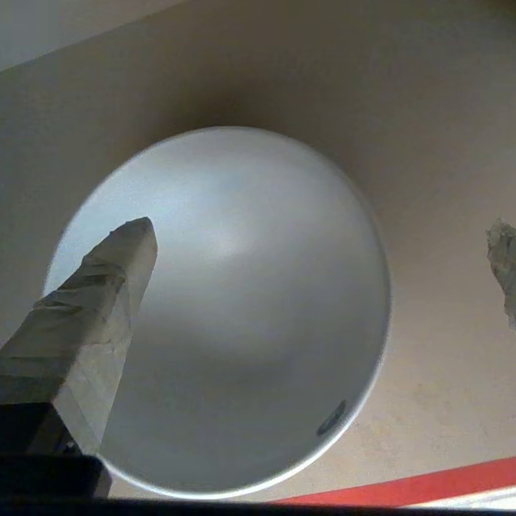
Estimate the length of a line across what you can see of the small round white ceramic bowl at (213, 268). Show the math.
Physical span ≈ 12.5 cm
Edges: (169, 138), (285, 479)
Span in pixels = √((285 − 169)² + (479 − 138)²) = 360 px
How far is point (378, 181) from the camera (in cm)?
21.6
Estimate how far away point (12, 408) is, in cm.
7.2
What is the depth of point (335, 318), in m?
0.169
